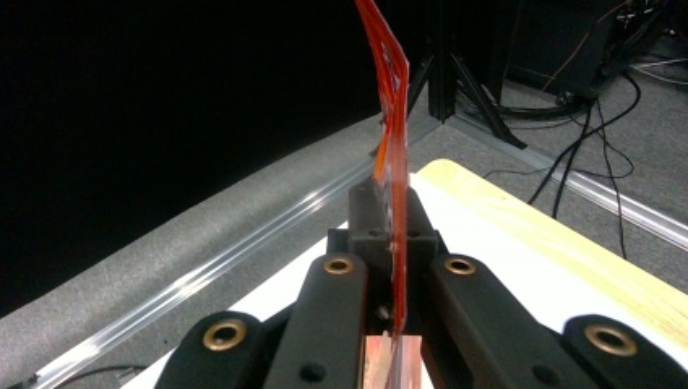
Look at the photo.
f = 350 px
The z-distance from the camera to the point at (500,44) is 51.1 inches.
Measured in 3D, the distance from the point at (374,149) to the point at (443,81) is 15.3 inches.
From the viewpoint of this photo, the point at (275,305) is 15.5 inches away.
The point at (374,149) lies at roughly 58.9 inches from the camera.
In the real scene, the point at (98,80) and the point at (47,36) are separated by 4.7 inches, point to point.
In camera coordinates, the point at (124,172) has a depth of 40.1 inches.
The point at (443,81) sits 55.6 inches from the camera.
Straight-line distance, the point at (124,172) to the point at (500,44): 52.9 inches.
